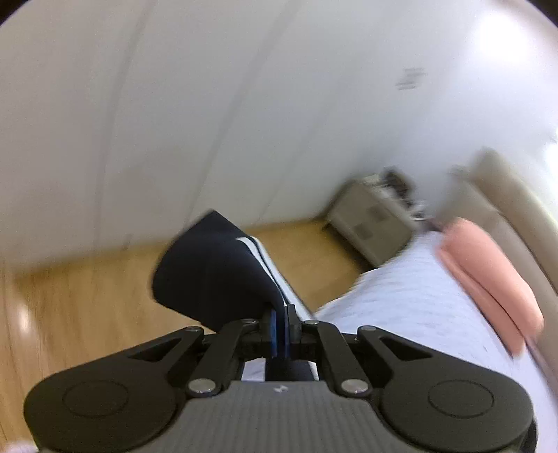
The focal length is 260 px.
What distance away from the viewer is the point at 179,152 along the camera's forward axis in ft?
2.393

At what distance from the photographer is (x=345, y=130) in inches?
45.34

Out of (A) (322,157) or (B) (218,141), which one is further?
(A) (322,157)

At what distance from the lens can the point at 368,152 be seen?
144.6 centimetres

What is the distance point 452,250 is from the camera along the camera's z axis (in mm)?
851

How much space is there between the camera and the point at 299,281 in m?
1.211

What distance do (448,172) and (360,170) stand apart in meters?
0.653

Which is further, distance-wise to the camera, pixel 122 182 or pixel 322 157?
pixel 322 157

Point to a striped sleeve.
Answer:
[216,264]

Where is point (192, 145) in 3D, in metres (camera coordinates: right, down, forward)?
(-0.279, -0.311, 0.739)

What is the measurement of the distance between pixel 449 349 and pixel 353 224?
1176 mm

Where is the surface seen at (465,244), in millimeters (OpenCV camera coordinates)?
(712, -1, 823)

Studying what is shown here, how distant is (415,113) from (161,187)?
1583mm

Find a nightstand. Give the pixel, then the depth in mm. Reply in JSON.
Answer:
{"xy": [369, 219], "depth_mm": 1494}

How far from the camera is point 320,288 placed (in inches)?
48.89

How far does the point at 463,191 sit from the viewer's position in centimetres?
125.0

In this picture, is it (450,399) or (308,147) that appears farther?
(308,147)

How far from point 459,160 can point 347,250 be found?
102.1cm

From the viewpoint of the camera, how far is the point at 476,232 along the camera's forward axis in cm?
85.4
